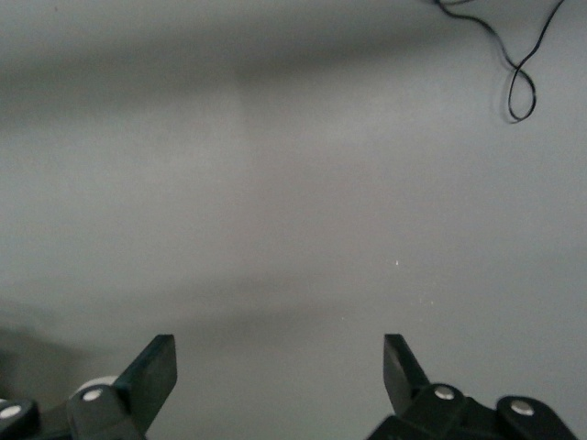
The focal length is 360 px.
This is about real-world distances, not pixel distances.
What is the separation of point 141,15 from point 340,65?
307 millimetres

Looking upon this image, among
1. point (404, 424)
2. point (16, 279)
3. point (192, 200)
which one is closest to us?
point (404, 424)

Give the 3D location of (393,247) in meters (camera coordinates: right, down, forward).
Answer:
(0.155, 0.040, 0.560)

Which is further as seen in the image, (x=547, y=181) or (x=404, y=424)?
(x=547, y=181)

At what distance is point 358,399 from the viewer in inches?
23.90

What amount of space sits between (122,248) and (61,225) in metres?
0.109

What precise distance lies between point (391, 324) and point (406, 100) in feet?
1.158

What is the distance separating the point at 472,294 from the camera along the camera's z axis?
566 millimetres

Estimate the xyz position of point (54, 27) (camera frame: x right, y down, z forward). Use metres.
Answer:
(-0.368, -0.296, 0.536)

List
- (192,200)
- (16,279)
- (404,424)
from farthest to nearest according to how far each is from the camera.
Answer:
(16,279)
(192,200)
(404,424)

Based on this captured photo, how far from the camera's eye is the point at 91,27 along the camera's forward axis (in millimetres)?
533

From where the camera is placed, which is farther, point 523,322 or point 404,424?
point 523,322

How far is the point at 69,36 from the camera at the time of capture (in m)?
0.537

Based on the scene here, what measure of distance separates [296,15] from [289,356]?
0.537 meters

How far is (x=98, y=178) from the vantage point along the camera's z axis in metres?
0.570

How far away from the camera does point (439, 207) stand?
1.792 feet

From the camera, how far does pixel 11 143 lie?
569 mm

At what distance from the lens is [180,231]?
22.67 inches

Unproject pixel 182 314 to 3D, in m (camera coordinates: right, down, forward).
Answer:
(-0.193, 0.158, 0.600)

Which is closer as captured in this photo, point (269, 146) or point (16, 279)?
point (269, 146)

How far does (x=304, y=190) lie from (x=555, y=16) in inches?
16.90

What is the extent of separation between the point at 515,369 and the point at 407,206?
0.331 m

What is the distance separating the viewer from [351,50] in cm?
51.7
